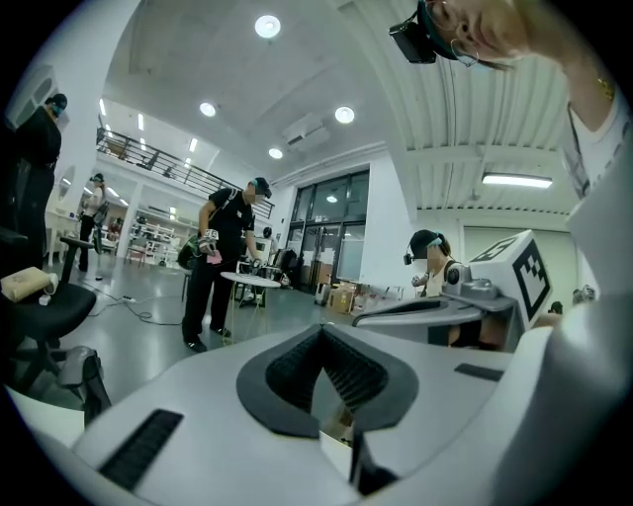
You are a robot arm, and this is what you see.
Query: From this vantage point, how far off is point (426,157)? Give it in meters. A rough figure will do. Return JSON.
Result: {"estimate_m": 1.6}
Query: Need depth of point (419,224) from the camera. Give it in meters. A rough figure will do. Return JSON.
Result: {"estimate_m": 3.1}
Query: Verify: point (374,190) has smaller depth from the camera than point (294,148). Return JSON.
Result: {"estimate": true}
